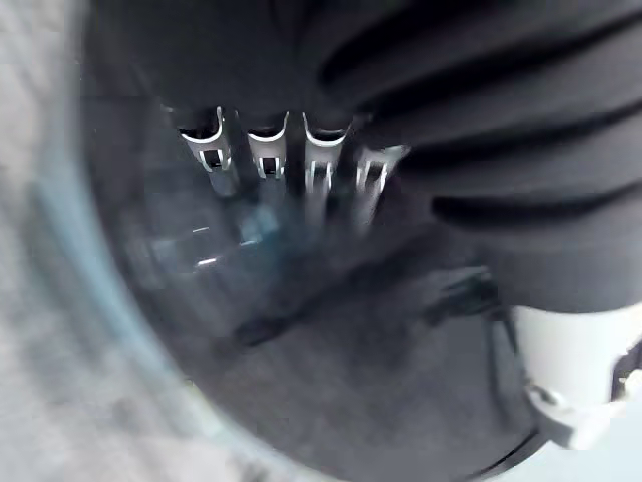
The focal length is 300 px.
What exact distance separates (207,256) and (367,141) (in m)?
0.200

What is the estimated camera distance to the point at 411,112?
2.46 inches

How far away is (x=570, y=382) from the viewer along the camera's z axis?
0.356ft

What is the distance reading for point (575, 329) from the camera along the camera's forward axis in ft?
0.296

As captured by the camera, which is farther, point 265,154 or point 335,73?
point 265,154

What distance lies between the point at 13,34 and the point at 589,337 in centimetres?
80.4

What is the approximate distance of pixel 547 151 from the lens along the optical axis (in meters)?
0.054

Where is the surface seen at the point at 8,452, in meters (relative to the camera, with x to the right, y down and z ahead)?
(-0.434, 0.273, 0.399)

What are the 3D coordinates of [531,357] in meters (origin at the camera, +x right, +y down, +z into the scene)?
(0.073, 0.039, 0.110)

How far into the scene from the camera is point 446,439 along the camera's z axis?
219mm

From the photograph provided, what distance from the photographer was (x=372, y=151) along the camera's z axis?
0.092 meters

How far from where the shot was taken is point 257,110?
9.3cm

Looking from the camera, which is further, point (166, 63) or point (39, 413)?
point (39, 413)

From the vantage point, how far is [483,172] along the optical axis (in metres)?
0.063

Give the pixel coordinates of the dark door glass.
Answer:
(302,341)

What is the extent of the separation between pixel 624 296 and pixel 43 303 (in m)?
0.645

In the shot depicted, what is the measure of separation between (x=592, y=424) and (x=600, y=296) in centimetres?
6.4

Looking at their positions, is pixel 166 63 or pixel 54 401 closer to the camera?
pixel 166 63
